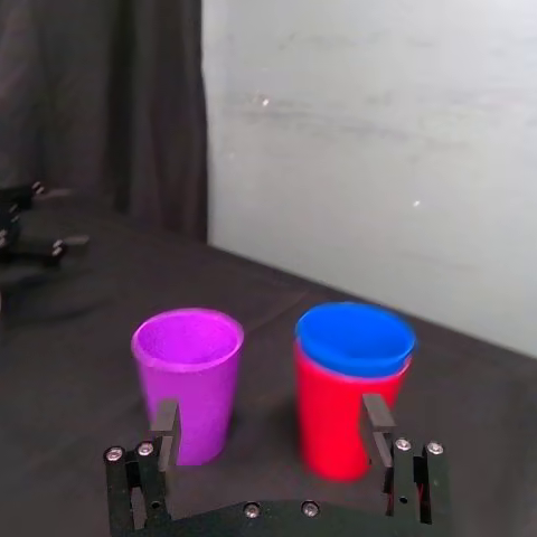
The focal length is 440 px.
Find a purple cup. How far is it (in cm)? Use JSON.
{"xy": [186, 349], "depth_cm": 29.5}
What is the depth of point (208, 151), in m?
0.975
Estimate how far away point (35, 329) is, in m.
0.416
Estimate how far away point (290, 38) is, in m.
0.773
